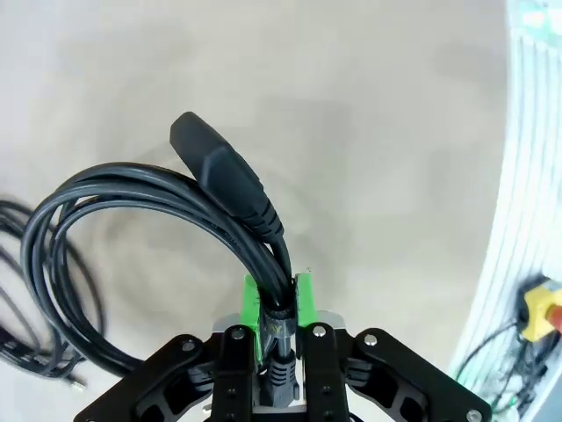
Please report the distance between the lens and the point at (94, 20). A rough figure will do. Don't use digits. Thirteen centimetres.
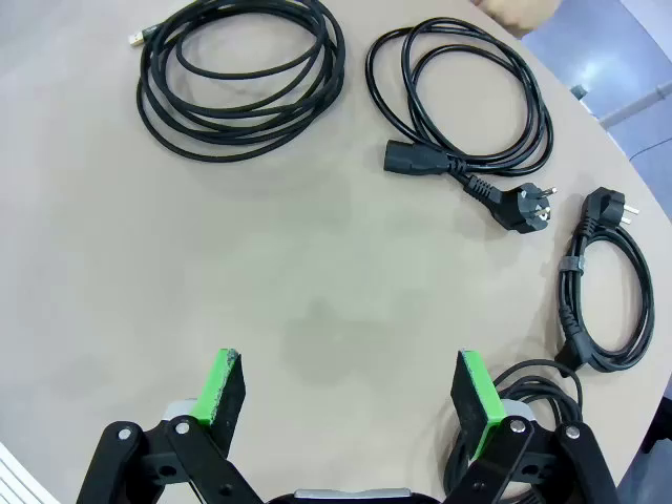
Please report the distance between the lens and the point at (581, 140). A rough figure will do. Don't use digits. Thirty-two centimetres.
